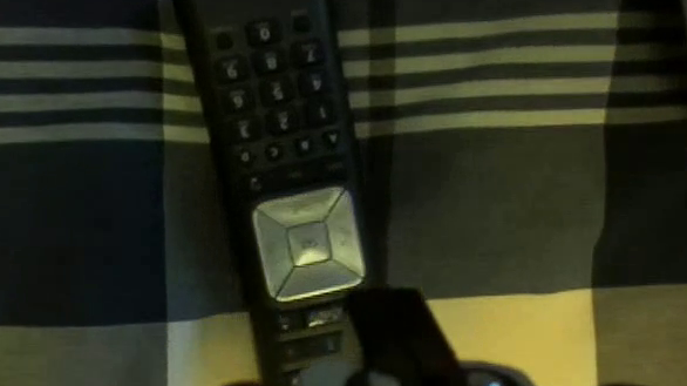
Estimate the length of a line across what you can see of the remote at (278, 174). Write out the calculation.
Physical size ≈ 4.6 cm
Edges: (222, 187), (358, 157)
Size in the image = sqrt((358 - 222)^2 + (187 - 157)^2) = 139 px
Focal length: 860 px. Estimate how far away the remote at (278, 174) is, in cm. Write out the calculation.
Distance = focal length * physical size / size in the image = 860 * 4.6 / 139 = 28.5 cm
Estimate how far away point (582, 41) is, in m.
0.295
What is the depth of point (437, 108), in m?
0.298
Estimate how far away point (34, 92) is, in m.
0.286
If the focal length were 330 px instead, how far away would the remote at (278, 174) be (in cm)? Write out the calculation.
Distance = focal length * physical size / size in the image = 330 * 4.6 / 139 = 10.9 cm
